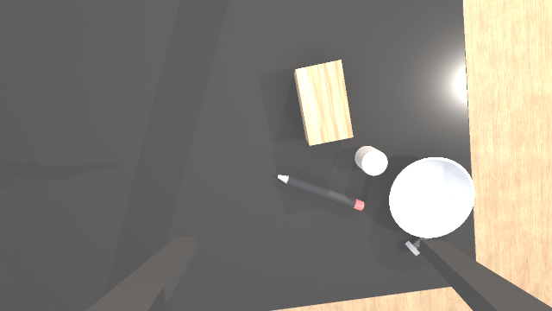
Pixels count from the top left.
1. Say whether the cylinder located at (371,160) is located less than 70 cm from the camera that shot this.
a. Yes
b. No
a.
